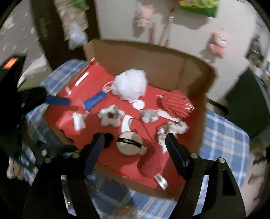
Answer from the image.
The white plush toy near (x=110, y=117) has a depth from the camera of 24.8 cm.
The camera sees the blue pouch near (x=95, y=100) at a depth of 27.8 cm.
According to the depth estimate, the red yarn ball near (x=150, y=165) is 16.7 cm from the camera.
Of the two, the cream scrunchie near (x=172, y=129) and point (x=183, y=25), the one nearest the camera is the cream scrunchie near (x=172, y=129).
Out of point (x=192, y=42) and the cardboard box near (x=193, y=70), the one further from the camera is point (x=192, y=42).
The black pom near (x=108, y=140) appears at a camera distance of 21.2 cm.
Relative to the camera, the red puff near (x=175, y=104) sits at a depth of 23.0 cm.
